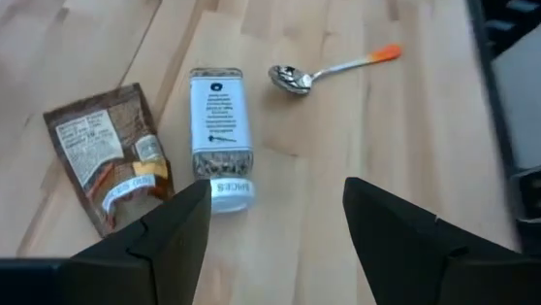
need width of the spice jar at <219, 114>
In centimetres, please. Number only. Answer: 4.1
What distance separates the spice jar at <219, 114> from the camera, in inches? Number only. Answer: 9.0
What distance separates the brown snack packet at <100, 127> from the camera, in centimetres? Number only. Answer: 25.0
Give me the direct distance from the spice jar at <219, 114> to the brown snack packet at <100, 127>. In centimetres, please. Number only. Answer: 10.0
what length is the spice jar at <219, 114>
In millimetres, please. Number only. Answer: 110
